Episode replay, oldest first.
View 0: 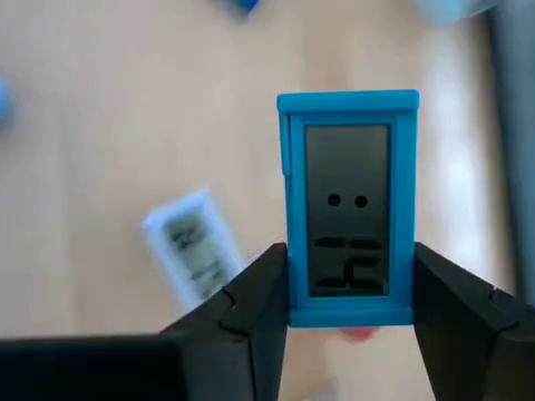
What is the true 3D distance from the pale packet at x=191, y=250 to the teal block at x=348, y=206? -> 12.6 cm
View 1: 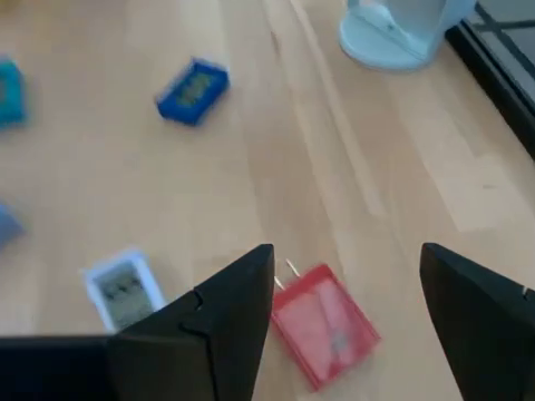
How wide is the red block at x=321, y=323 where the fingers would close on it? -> 4.4 cm
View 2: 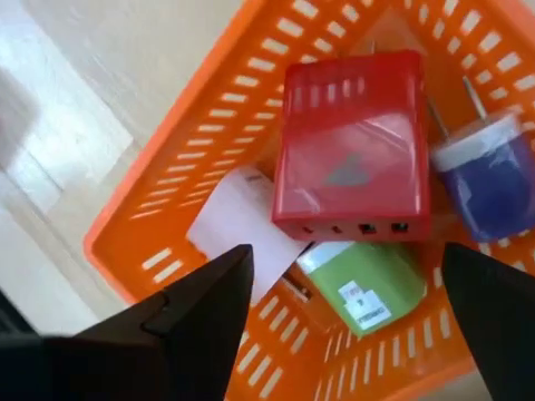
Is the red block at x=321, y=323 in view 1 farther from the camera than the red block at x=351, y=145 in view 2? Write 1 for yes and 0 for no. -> 1
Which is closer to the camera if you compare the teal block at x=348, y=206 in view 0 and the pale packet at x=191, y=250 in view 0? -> The teal block
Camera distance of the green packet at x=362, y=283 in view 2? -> 13.1 cm
